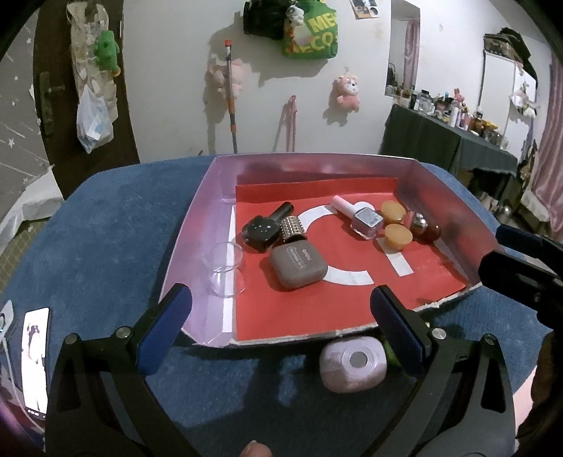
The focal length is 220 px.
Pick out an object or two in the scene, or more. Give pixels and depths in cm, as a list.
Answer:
- brown case (298, 265): 19.8 cm
- pink tray (197, 225): 19.6 cm

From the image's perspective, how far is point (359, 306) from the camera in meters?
0.182

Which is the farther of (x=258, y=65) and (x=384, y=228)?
(x=258, y=65)

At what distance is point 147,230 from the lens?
0.849ft

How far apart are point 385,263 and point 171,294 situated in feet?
0.707

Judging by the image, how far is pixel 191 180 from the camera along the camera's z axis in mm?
361

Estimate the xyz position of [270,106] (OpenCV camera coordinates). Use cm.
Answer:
(-6.0, -74.2, 121.8)

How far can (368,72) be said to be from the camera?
3.706 ft

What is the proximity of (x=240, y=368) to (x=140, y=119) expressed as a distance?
1.510m

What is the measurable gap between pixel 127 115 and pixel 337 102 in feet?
4.554

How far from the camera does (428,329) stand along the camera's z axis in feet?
0.212

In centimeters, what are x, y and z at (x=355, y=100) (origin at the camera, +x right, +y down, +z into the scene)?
(48.9, -80.2, 117.5)

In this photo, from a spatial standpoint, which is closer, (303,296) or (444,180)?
(303,296)

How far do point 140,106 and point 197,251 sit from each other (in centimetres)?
140.4

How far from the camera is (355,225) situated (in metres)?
0.260

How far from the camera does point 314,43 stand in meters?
0.868

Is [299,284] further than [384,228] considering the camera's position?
No

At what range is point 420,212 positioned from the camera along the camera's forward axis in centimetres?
28.0
